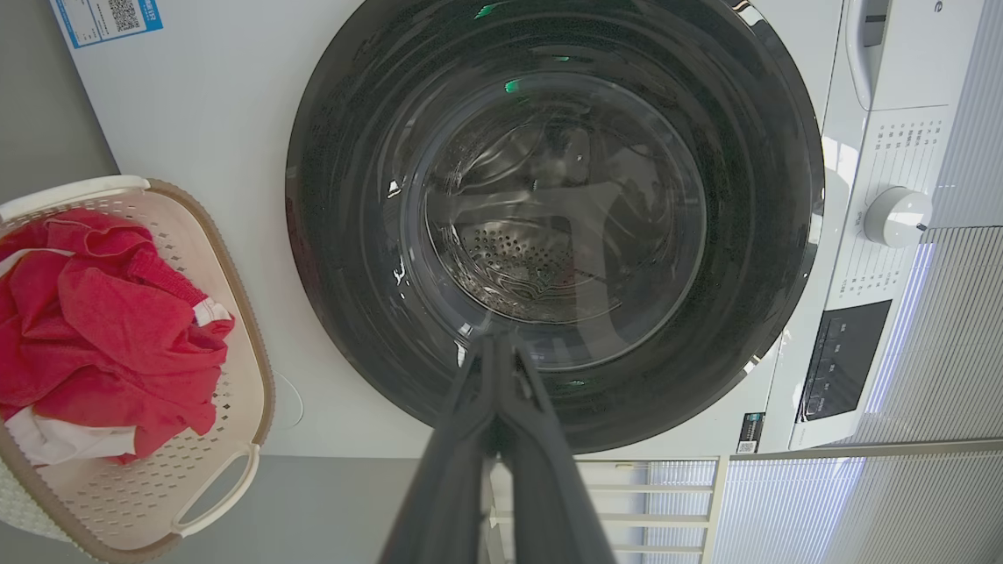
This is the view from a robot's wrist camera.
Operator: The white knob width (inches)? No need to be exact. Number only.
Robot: 2
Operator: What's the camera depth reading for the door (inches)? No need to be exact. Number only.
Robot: 16
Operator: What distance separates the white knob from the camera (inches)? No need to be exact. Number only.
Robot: 13
